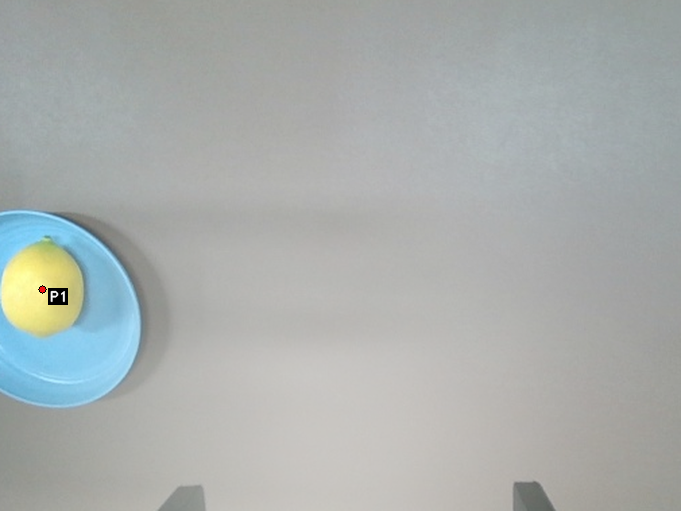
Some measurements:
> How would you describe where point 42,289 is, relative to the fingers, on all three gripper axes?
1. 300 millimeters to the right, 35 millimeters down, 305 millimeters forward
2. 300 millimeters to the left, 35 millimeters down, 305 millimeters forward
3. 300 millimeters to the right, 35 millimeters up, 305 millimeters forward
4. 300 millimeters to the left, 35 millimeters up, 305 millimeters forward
4
